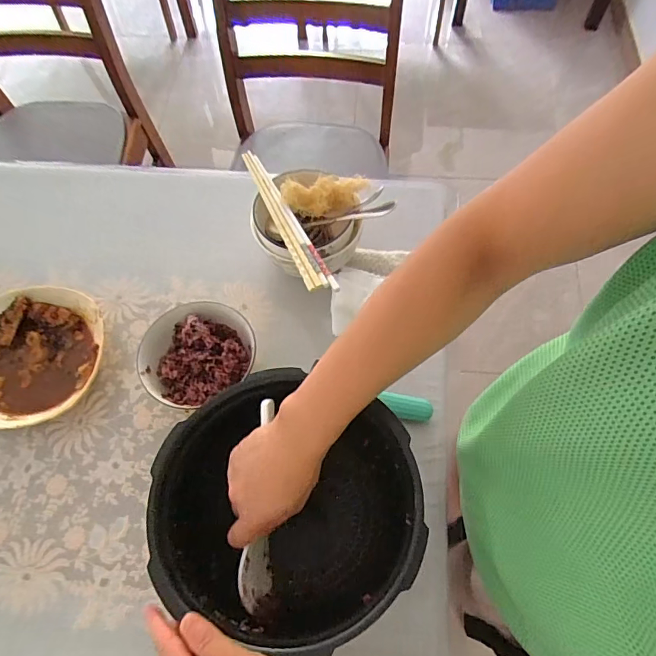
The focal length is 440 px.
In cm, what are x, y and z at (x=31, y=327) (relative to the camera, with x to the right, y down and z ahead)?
(-39.3, 0.3, 60.1)

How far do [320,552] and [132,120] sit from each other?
1.323 m

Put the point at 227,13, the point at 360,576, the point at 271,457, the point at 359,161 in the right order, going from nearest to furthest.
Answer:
1. the point at 271,457
2. the point at 360,576
3. the point at 227,13
4. the point at 359,161

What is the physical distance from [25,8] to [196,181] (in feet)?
2.756

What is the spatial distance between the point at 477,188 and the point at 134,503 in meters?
1.657

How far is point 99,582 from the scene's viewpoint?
1.530 ft

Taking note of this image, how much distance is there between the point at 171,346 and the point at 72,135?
42.57 inches

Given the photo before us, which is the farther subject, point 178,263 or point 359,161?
point 359,161

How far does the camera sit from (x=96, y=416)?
562mm

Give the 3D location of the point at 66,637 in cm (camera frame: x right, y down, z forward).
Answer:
(-27.7, 33.0, 44.2)

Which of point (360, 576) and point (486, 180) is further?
point (486, 180)

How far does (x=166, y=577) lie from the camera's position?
344mm

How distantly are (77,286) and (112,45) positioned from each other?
32.64 inches

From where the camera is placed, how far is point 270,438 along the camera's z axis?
356 millimetres

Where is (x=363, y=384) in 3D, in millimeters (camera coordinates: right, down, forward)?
(28, 46, 338)

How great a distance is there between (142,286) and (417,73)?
184.6 cm

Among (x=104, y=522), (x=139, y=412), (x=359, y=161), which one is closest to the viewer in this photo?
(x=104, y=522)

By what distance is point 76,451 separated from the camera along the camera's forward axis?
53.8cm

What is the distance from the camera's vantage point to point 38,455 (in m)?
0.539

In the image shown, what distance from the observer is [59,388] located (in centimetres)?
56.6

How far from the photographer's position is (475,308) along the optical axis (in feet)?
1.056

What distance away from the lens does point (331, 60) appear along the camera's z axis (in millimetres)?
1108

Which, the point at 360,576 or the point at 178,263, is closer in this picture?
the point at 360,576
